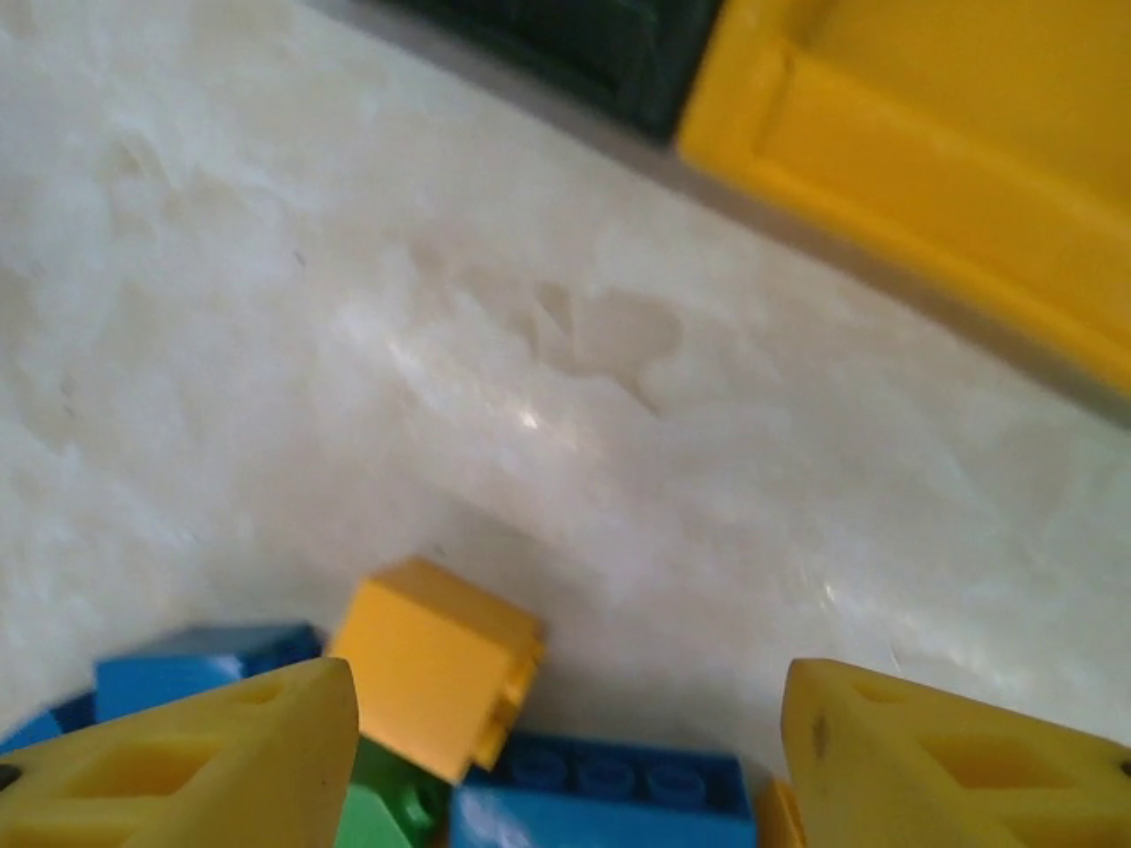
| width across the orange brick at pixel (435, 663) | 4.5 centimetres. |
| the orange brick at pixel (435, 663) depth (from camera) | 15.1 centimetres. |
| depth reading for the orange bin at pixel (919, 159) | 12.8 centimetres. |
